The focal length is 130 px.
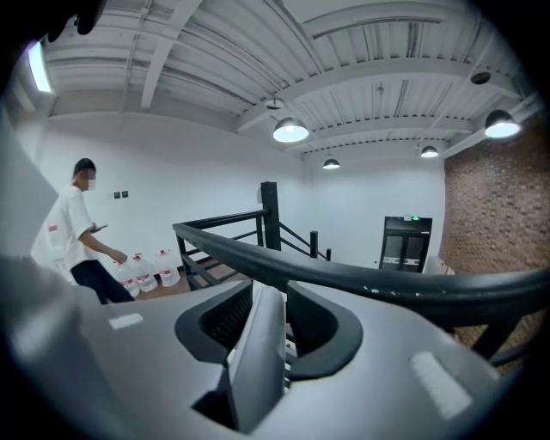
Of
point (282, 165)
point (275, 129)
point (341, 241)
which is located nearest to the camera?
point (275, 129)

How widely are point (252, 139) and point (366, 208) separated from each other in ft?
15.275

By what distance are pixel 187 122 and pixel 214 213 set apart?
1792 millimetres

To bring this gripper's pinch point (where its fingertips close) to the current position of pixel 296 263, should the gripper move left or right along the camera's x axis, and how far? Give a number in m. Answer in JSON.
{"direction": "right", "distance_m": 0.051}

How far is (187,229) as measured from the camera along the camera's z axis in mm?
632

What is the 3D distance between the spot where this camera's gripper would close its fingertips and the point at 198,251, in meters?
1.053

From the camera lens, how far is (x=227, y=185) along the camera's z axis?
2588 mm

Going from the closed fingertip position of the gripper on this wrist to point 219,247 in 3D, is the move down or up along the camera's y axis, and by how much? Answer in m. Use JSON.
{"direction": "down", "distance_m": 0.043}

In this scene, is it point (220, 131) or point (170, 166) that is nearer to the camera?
point (170, 166)

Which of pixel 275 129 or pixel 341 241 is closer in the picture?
pixel 275 129

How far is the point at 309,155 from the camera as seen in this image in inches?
204.68

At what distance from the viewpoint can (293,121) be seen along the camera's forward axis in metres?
1.446

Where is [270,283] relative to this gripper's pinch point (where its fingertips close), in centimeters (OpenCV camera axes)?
(0.2, 8.8, 15.1)

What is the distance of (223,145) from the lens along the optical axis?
2423 mm

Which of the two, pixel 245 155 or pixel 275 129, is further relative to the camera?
pixel 245 155

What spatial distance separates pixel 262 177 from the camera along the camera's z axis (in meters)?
3.389

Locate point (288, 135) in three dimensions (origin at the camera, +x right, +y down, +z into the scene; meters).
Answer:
(0.234, -1.211, 1.733)

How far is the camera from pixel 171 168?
1.725 m

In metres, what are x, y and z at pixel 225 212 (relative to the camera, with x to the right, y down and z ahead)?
(-0.973, -0.086, 2.595)

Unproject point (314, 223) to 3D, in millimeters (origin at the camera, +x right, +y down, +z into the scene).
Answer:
(1911, 278, 5678)

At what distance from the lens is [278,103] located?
1.493 metres

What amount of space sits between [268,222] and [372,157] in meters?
4.835

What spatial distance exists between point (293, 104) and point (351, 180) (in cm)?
387.0

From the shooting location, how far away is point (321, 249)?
568.3cm

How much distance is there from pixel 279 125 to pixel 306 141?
2.553m

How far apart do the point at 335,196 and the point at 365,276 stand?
5484mm

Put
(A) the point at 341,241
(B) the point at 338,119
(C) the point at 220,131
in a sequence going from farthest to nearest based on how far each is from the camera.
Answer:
(A) the point at 341,241 → (B) the point at 338,119 → (C) the point at 220,131
